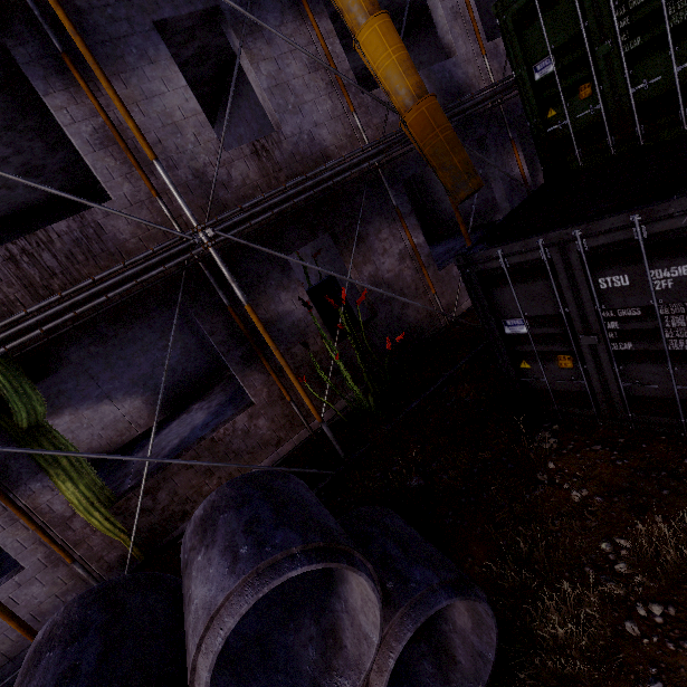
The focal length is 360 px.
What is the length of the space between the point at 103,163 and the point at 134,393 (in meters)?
9.50

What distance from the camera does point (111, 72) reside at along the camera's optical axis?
5.36m

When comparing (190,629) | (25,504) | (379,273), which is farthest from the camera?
(379,273)

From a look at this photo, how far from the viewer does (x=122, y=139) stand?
5271 mm

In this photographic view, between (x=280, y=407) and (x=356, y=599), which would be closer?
(x=356, y=599)

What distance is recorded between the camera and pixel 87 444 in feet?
40.5

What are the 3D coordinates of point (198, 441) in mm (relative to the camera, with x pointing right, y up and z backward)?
(-2595, -1758, -6441)

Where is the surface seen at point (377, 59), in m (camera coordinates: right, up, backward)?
(0.38, 3.18, -3.99)

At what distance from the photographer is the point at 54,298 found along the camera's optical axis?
3885mm

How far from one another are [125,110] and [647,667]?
22.6ft

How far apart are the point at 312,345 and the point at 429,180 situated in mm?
13026

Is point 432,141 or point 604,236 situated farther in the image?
point 432,141

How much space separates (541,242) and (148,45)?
21.2 feet

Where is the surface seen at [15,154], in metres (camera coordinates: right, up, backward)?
(-7.34, 4.22, -8.08)

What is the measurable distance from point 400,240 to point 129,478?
9.24m

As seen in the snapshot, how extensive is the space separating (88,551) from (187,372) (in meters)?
8.34

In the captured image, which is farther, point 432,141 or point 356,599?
point 432,141

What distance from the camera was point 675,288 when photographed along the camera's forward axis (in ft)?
10.3

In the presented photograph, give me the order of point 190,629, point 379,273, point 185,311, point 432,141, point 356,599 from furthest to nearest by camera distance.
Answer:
1. point 185,311
2. point 379,273
3. point 432,141
4. point 356,599
5. point 190,629

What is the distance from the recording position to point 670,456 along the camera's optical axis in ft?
12.0

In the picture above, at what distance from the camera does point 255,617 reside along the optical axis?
3035 millimetres

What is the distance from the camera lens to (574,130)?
5199mm

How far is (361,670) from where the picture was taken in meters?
2.38
